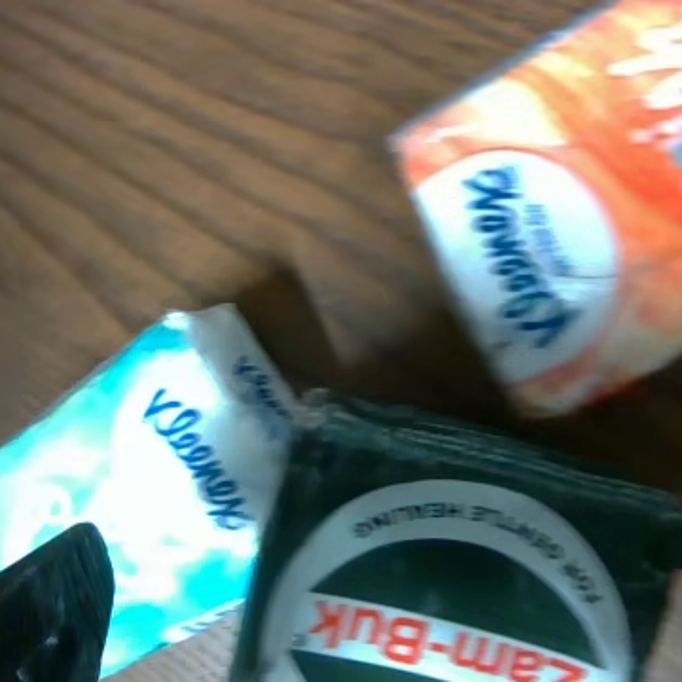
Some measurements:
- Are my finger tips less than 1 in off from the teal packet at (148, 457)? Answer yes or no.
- No.
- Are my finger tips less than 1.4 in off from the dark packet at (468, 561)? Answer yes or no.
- Yes.
